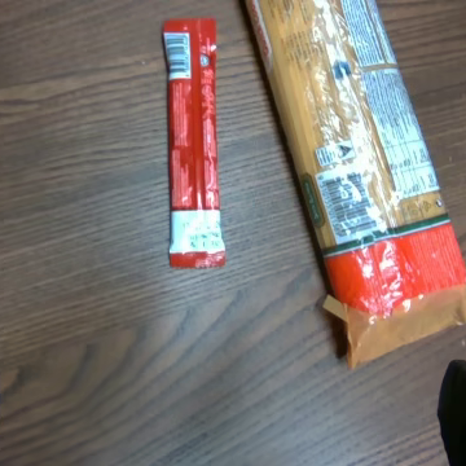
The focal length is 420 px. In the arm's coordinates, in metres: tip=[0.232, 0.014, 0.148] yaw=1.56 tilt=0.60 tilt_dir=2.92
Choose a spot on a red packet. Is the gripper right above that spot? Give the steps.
Red packet: pixel (198, 247)
Going straight down, the gripper lands at: (171, 323)
Offset right in the picture ≈ 0.015 m
Offset up in the picture ≈ 0.045 m
Picture right, in the arm's axes = (cos(yaw), sin(yaw)) = (cos(1.56), sin(1.56)) = (0.011, 1.000)
Picture up, in the arm's axes = (-sin(yaw), cos(yaw)) = (-1.000, 0.011)
Move = offset right × picture right + offset up × picture up = 0.015 × (0.011, 1.000) + 0.045 × (-1.000, 0.011) = (-0.045, 0.015) m
New position = tip + move = (0.232, 0.014) + (-0.045, 0.015) = (0.187, 0.029) m
Length of the move = √((-0.045)² + 0.015²) = 0.047 m
Lined up (within 0.02 m)? 0.047 ≥ 0.02, so no
